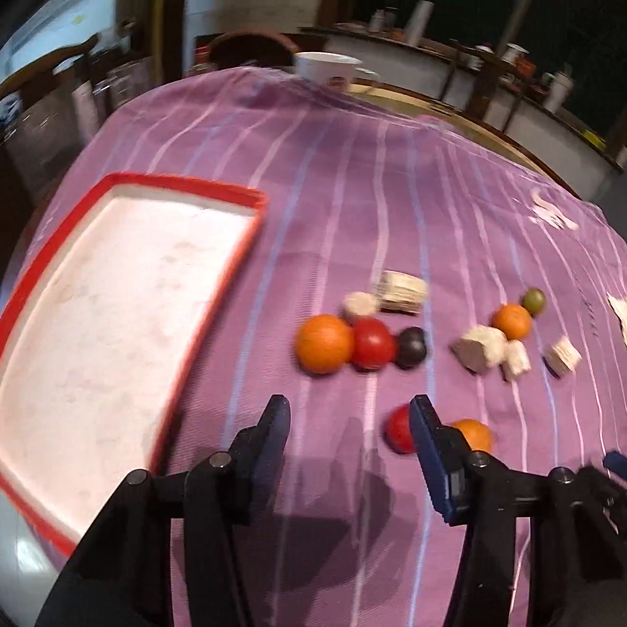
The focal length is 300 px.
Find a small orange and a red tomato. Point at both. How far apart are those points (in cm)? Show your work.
Small orange: pixel (325, 338), depth: about 16.9 cm
Red tomato: pixel (374, 340), depth: about 18.2 cm
Gap across the image: about 2.9 cm
Depth gap = 18.2 - 16.9 = 1.3 cm
Total distance = sqrt(gap across the image^2 + depth gap^2) = sqrt(2.9^2 + 1.3^2) = 3.2 cm
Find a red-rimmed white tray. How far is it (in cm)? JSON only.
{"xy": [129, 340], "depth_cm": 16.6}
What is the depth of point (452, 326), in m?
0.229
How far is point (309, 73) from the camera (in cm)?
32.5
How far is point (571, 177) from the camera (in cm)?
121.8
